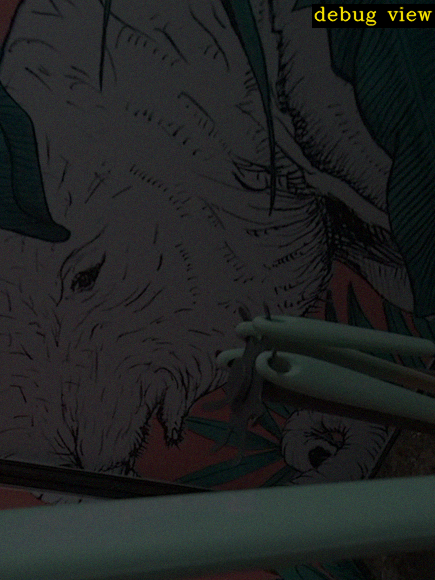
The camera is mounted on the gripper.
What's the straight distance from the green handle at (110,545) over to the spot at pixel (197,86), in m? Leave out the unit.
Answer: 0.754
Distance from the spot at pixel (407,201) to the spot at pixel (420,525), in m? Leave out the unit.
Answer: 0.824
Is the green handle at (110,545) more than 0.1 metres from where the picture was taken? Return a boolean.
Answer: false
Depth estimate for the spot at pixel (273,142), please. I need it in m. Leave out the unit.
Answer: 0.815
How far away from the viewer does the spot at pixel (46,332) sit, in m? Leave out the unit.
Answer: 0.812
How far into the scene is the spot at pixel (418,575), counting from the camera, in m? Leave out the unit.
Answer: 0.715
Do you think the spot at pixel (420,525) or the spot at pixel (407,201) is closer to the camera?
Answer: spot at pixel (420,525)
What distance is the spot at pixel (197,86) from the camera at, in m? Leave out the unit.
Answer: 0.782
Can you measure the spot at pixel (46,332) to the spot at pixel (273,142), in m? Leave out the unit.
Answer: 0.364
